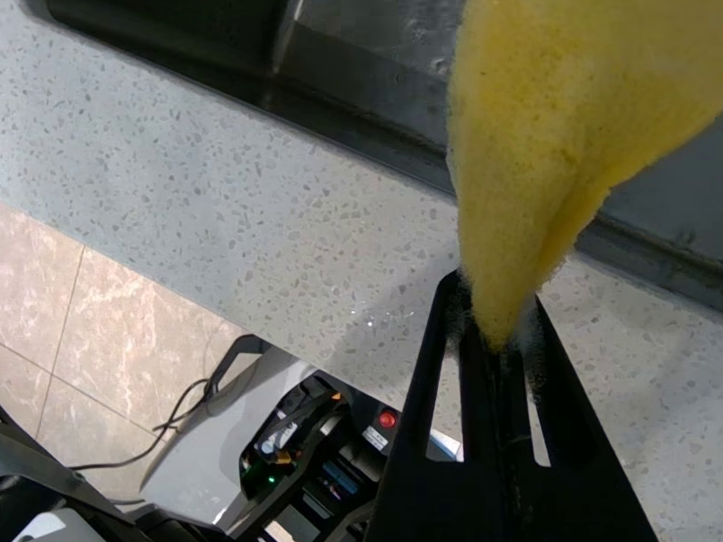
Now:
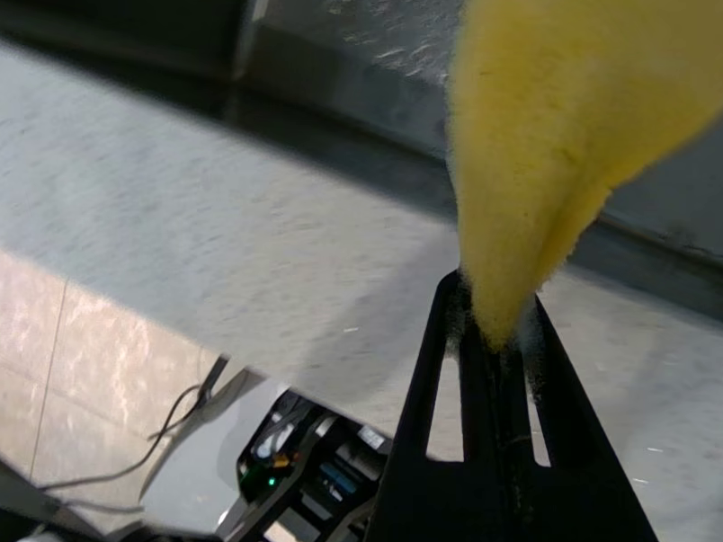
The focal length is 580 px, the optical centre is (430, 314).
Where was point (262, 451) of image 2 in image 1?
[265, 447]
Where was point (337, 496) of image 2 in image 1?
[337, 496]
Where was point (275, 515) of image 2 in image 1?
[276, 511]
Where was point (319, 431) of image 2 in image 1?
[324, 430]
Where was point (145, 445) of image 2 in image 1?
[147, 437]
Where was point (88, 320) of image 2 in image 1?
[97, 310]
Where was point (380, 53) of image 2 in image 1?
[412, 59]
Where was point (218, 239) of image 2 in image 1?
[265, 224]
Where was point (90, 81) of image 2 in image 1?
[149, 66]
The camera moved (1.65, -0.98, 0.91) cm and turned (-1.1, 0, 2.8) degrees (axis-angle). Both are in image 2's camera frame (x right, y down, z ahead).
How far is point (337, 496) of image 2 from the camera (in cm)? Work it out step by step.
Same point in image 1: (337, 496)
Lens distortion: small
Corrected for the turn = (337, 496) rotated by (1.1, 0, -2.8) degrees = (346, 488)
Shift in x = 346 - 337 = 9 px, too small to triangulate
Estimated depth ~ 100.6 cm
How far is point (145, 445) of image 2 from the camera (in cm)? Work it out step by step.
Same point in image 1: (147, 437)
Lens distortion: small
Corrected for the turn = (147, 437) rotated by (1.1, 0, -2.8) degrees = (154, 439)
Shift in x = 154 - 145 = 9 px, too small to triangulate
Estimated depth ~ 146.3 cm
